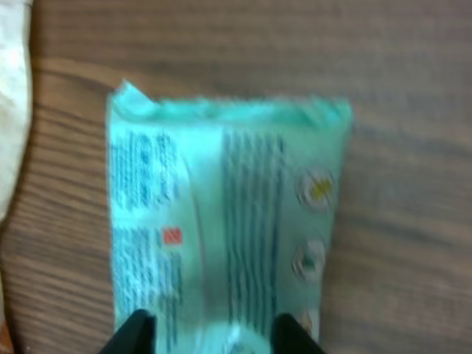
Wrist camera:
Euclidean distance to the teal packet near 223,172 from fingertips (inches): 1.7
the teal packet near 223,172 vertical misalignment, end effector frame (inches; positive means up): 1.1
